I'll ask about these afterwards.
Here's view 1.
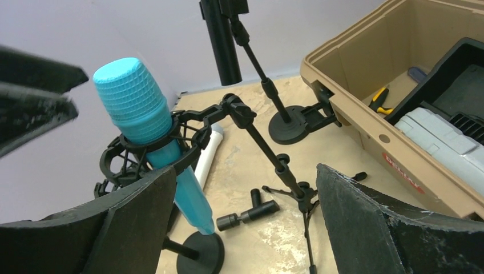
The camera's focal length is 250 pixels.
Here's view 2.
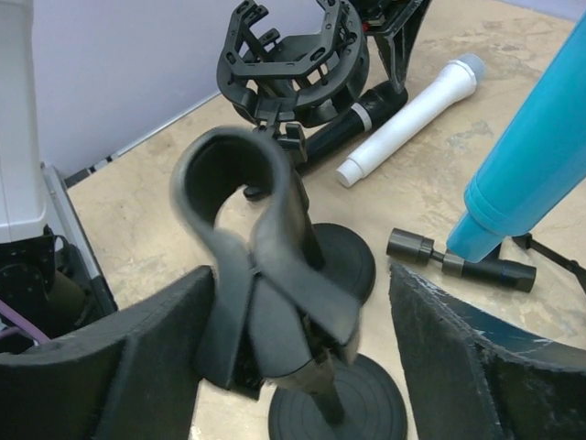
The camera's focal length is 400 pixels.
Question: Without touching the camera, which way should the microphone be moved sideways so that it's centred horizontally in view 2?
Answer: Left

